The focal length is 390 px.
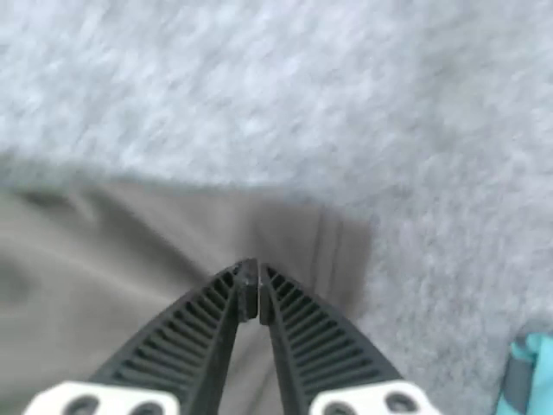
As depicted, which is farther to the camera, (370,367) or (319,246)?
(319,246)

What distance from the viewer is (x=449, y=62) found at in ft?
0.499

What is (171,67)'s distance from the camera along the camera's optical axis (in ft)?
0.474

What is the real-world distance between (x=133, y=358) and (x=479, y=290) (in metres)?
0.136

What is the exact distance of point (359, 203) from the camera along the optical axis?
15.3 cm

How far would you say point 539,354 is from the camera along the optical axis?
15.7 cm

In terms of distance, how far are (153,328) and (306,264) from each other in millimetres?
72

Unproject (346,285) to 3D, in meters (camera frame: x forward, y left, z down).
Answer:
(0.155, -0.024, 0.031)

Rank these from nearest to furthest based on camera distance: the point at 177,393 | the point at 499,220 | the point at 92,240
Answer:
the point at 177,393, the point at 92,240, the point at 499,220

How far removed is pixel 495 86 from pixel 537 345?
0.346ft

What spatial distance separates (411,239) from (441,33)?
8.1cm

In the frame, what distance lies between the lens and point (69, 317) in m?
0.138

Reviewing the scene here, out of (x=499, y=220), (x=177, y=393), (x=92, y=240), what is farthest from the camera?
(x=499, y=220)

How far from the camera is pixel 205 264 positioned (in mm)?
142

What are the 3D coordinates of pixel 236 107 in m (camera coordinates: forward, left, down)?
(0.147, 0.019, -0.038)

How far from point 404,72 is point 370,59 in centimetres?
1.4

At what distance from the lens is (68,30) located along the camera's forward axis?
5.53 inches

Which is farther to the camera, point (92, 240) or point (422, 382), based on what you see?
point (422, 382)

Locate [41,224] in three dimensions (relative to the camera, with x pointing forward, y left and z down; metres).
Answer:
(0.136, 0.085, 0.006)

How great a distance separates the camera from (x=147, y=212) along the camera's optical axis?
0.463 feet

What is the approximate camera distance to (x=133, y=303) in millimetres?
140

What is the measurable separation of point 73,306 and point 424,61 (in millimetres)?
158

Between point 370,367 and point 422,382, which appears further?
point 422,382
